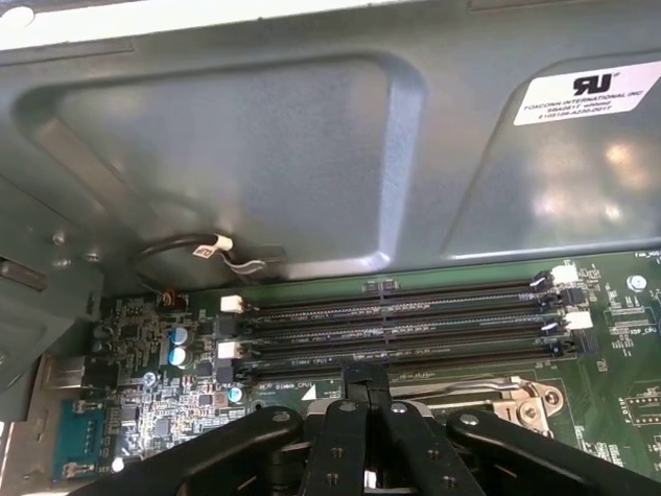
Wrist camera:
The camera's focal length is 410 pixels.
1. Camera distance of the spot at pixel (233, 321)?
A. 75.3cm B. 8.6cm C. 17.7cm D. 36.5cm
C
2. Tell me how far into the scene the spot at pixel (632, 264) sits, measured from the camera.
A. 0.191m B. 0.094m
A
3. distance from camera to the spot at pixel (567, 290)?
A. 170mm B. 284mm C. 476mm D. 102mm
A
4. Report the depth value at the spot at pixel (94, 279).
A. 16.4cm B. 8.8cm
A
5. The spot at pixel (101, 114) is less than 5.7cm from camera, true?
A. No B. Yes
A
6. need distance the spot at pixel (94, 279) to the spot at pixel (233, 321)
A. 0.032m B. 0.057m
B
